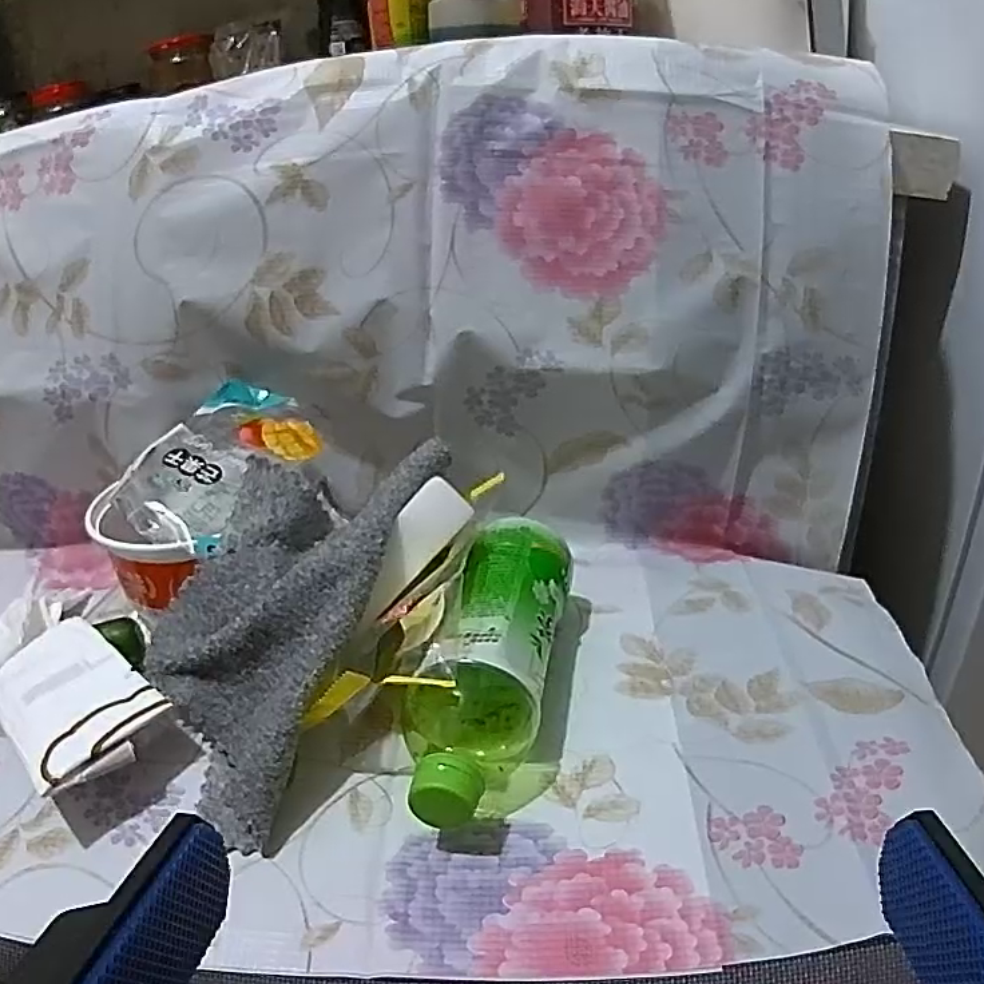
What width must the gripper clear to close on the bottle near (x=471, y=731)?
5.7 cm.

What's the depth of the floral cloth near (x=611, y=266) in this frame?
49.8 cm.

